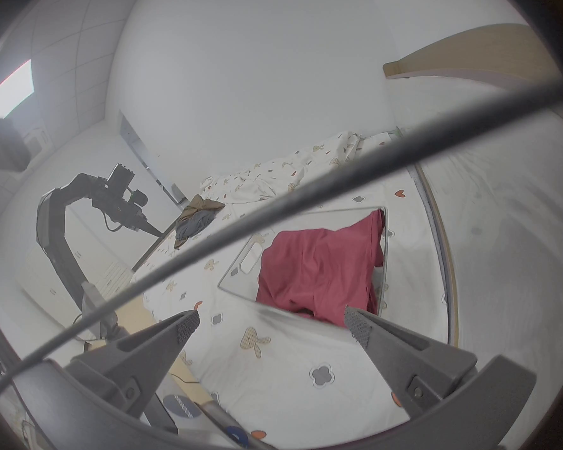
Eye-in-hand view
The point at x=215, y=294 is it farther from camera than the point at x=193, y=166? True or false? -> false
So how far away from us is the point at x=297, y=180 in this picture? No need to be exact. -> From the viewpoint of this photo, the point at x=297, y=180 is 79 cm away.
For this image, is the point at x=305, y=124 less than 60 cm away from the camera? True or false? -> false
